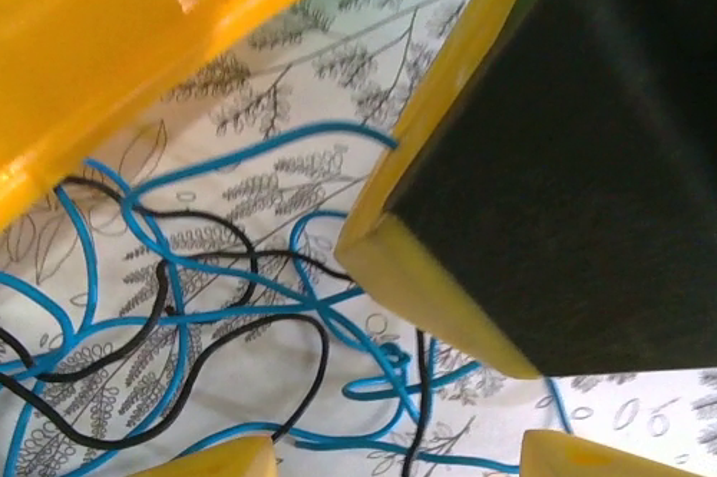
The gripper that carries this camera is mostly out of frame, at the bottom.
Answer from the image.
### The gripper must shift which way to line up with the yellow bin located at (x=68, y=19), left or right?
left

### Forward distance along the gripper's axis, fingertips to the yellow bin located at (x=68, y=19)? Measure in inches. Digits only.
1.6

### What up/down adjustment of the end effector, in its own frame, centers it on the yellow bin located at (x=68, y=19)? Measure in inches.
2.6 up

